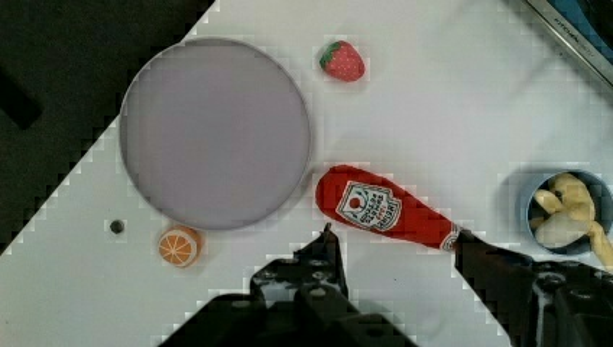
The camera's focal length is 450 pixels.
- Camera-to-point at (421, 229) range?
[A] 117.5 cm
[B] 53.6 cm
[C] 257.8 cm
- [B] 53.6 cm
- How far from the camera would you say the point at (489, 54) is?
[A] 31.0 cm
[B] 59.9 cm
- [B] 59.9 cm
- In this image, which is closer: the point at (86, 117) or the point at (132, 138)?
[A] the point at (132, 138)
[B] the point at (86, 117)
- [A] the point at (132, 138)
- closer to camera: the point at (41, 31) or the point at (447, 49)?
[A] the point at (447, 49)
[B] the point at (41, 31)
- [A] the point at (447, 49)
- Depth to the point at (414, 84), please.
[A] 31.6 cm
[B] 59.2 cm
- [B] 59.2 cm
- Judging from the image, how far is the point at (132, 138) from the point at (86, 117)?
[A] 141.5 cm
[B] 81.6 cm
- [B] 81.6 cm
